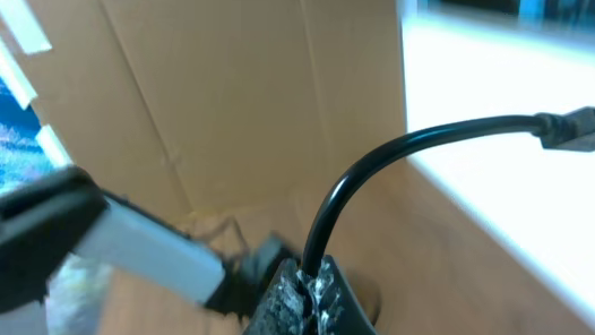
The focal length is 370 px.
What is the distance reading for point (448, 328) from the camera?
0.581 m

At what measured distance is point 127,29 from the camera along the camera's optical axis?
28.62 inches

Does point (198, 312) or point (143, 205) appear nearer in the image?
point (198, 312)

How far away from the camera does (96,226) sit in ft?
1.020

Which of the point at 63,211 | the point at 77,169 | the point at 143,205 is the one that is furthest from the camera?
the point at 143,205

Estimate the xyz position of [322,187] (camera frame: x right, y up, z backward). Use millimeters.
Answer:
(67, -52, -972)

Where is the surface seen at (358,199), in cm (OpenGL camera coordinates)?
(14.7, -7.8, -89.5)

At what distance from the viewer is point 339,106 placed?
2.963ft

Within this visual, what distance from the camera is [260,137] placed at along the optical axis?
0.902 m

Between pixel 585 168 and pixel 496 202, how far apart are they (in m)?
0.214

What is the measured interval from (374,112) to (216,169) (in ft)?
1.390

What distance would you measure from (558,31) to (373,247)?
1.586 ft

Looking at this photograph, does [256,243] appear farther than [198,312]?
Yes

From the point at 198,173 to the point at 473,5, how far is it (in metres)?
0.697

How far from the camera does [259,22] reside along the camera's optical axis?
2.523 feet

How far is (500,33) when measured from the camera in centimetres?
57.1

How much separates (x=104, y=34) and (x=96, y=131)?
21.5 centimetres

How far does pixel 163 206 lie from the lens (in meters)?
0.940

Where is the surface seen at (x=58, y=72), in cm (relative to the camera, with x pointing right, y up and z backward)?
(-48.6, 19.2, -73.9)

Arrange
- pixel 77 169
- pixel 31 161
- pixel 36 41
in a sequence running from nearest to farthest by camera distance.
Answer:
1. pixel 77 169
2. pixel 36 41
3. pixel 31 161

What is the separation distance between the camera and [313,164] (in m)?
0.972

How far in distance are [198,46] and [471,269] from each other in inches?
27.26

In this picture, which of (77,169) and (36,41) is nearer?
(77,169)
